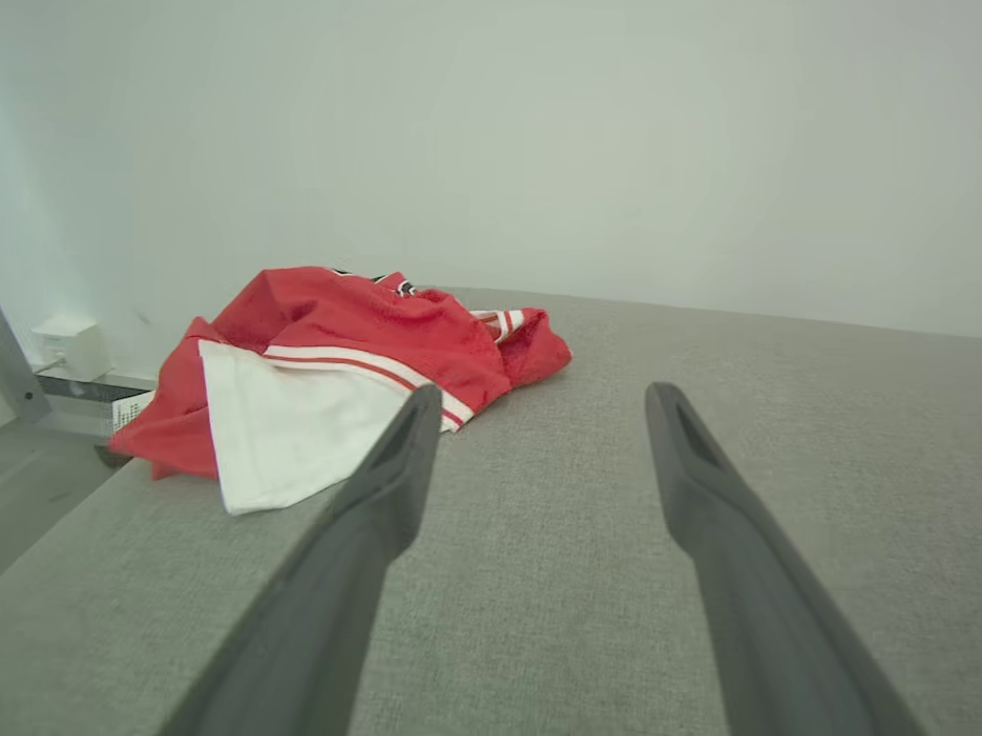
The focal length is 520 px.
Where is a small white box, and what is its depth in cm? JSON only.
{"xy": [71, 341], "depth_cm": 79.5}
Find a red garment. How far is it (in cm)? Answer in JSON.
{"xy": [319, 318], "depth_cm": 32.7}
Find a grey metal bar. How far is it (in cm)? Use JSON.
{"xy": [12, 376], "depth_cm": 69.8}
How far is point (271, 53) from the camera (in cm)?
58.9
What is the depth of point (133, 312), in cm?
79.0
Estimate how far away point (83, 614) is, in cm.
21.3
